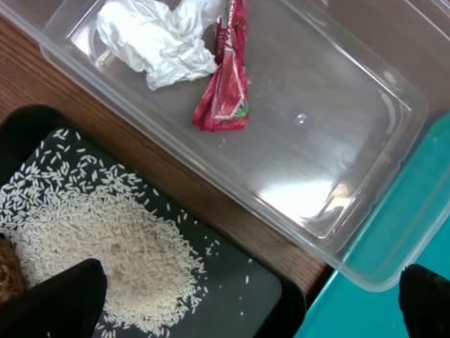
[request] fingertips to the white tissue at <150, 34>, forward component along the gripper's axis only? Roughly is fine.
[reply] 17 centimetres
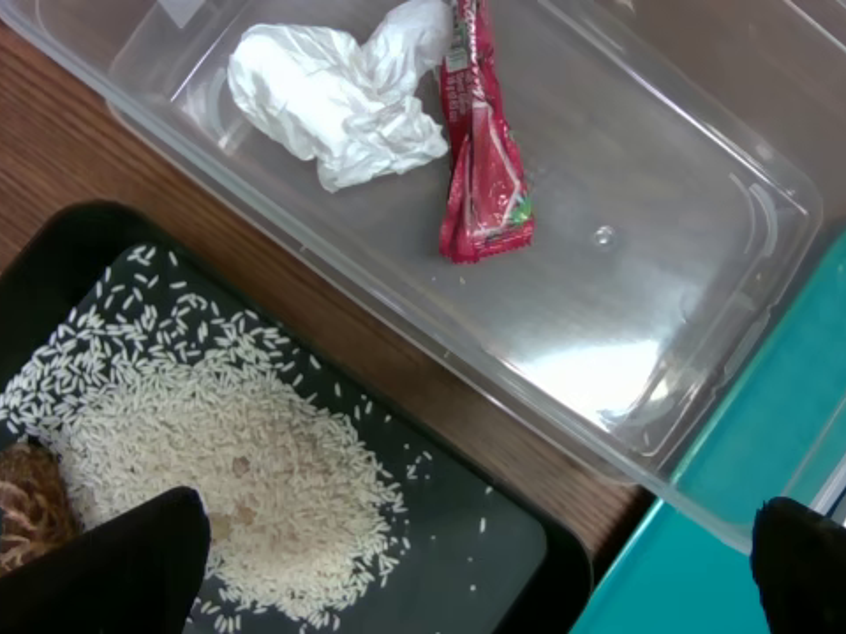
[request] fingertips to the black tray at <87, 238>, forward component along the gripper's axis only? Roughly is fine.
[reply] 16 centimetres
